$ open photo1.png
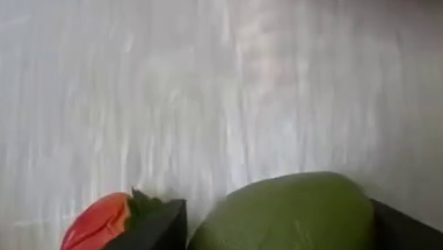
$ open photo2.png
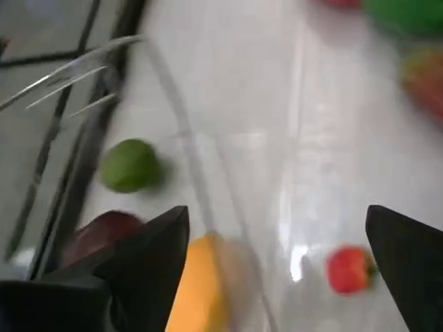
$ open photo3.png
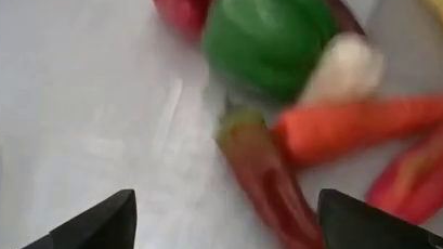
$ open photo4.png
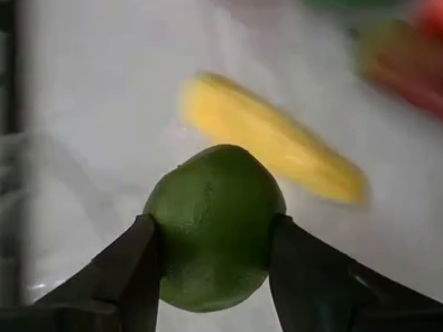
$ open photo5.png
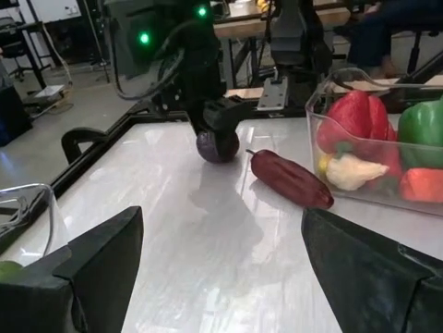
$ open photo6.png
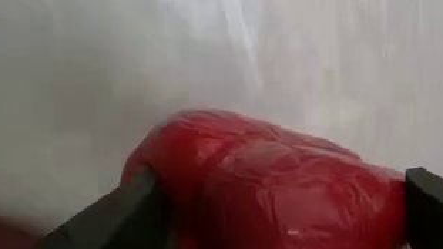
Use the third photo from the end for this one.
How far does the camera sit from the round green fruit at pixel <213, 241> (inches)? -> 4.0
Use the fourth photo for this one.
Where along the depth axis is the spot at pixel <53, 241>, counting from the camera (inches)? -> 11.7
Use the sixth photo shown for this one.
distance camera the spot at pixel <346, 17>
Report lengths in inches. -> 7.8
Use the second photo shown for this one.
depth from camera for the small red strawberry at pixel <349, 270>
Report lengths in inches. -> 7.0
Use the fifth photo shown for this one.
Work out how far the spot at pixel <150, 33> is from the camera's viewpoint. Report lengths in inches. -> 12.2
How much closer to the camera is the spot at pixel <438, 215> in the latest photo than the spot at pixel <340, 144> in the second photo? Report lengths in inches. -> 5.8
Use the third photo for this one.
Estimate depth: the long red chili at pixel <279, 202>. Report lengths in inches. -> 7.9
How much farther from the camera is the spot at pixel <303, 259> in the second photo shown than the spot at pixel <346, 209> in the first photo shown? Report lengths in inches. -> 5.2
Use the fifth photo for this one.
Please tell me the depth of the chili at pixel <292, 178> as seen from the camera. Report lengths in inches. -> 14.5
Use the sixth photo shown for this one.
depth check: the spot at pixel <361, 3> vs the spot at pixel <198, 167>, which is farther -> spot at pixel <361, 3>
